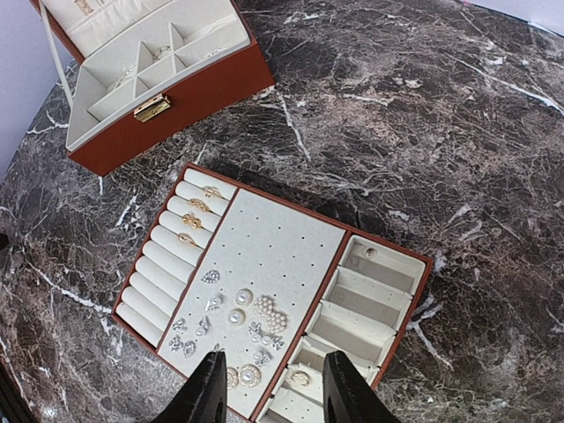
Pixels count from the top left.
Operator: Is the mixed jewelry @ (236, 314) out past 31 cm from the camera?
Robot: no
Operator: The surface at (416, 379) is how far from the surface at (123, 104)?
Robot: 41.8 cm
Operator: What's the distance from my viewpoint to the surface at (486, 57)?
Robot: 23.0 cm
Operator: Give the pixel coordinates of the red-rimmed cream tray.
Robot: (282, 233)
